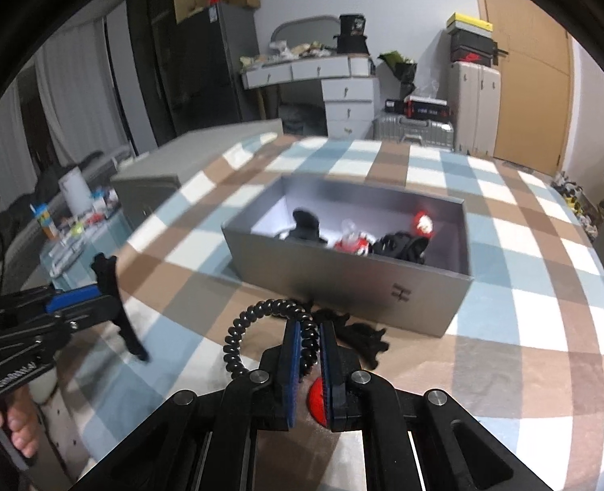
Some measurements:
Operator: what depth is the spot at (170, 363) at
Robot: 16.7 cm.
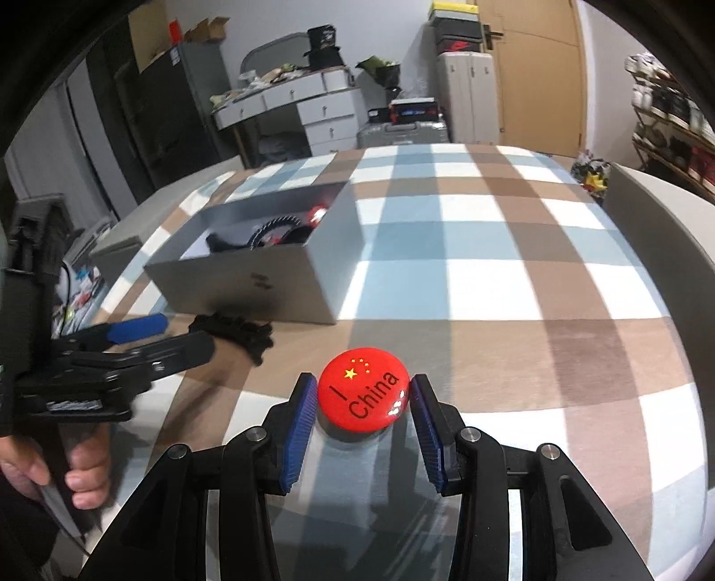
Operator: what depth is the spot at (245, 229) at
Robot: 25.9 cm.
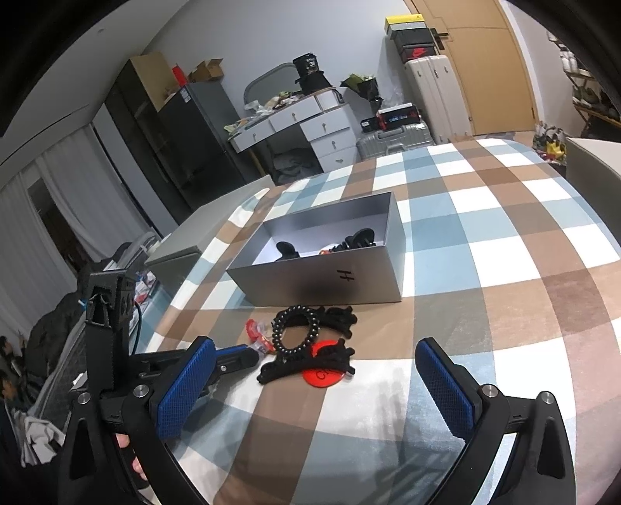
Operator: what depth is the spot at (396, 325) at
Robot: 19.1 cm.
